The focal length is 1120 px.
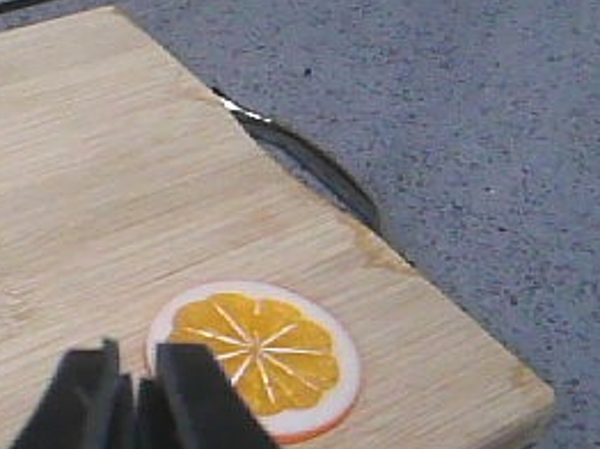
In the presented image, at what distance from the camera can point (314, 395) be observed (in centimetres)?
30.4

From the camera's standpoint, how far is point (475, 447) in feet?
1.01

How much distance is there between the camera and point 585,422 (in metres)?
0.34

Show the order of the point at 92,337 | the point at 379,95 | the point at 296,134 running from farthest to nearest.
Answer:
the point at 379,95 → the point at 296,134 → the point at 92,337

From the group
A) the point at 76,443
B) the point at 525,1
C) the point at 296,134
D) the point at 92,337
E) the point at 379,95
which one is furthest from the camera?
the point at 525,1

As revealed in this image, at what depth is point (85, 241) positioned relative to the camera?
0.34 metres

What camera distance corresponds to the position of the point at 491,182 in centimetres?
42.2

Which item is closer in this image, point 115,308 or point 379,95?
point 115,308

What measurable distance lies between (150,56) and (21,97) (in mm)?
56

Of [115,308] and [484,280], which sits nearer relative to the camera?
[115,308]

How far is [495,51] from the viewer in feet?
1.62

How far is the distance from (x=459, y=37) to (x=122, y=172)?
193 millimetres

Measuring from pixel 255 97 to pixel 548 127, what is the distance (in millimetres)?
114

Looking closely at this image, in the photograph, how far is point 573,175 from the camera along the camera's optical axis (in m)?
0.43

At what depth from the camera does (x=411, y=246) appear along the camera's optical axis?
1.270 feet

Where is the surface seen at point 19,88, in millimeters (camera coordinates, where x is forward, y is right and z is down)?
(399, -102, -50)

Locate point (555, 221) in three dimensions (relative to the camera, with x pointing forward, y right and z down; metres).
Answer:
(0.409, 0.087, -0.002)

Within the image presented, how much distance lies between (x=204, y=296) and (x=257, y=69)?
158 mm

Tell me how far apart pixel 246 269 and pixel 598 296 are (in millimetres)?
118

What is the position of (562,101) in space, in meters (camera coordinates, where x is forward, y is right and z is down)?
(0.471, 0.104, -0.050)

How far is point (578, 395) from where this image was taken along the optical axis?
346mm

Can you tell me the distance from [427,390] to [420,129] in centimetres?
15.0

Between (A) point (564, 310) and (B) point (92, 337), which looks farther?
(A) point (564, 310)
